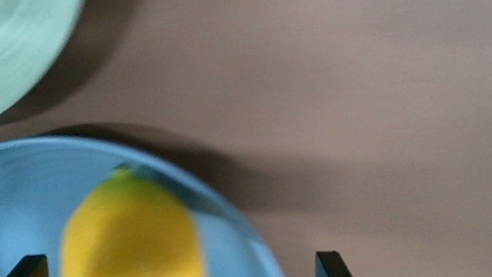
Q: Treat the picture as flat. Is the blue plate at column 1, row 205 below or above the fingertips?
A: Above.
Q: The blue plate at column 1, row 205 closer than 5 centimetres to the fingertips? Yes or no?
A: No.
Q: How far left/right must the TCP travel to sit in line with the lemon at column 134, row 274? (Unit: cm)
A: 1.8 centimetres left.
